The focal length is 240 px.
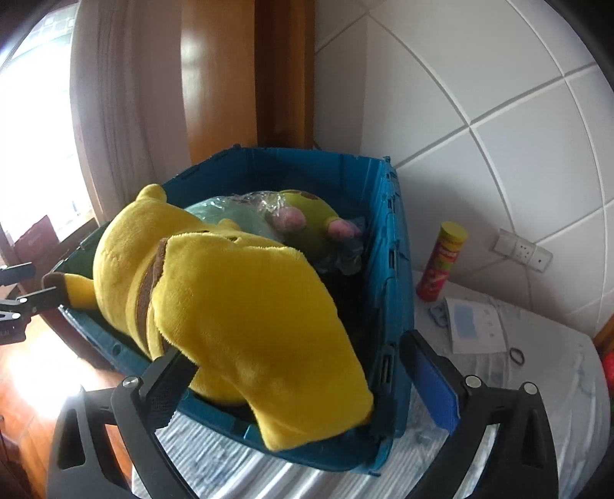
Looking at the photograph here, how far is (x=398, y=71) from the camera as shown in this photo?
1.391ft

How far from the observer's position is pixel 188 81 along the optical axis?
20.46 inches

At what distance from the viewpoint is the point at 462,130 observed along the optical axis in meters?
0.442

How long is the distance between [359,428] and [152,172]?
1.465m

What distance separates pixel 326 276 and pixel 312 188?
0.875ft

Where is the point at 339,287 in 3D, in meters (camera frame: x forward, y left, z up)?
(0.429, -0.070, -0.047)

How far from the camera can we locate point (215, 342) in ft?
0.252

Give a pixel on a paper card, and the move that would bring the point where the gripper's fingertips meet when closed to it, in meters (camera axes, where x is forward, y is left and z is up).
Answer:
(476, 323), offset (0.341, -0.445, -0.120)

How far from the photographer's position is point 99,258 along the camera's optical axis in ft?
0.483

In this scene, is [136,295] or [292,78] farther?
[292,78]

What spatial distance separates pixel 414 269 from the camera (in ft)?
2.489

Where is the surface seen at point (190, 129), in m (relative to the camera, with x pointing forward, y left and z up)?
(0.634, 0.370, 0.441)

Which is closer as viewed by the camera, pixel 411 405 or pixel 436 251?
pixel 411 405

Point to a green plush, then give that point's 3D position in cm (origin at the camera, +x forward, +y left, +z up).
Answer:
(303,215), at (31.1, -0.2, 6.2)

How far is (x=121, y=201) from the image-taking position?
0.893 metres

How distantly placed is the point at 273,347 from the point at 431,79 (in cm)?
68.0

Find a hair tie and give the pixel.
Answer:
[517,355]

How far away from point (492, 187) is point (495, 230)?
0.451 ft

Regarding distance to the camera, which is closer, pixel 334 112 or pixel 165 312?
pixel 165 312

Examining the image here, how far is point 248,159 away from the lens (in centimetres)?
59.0
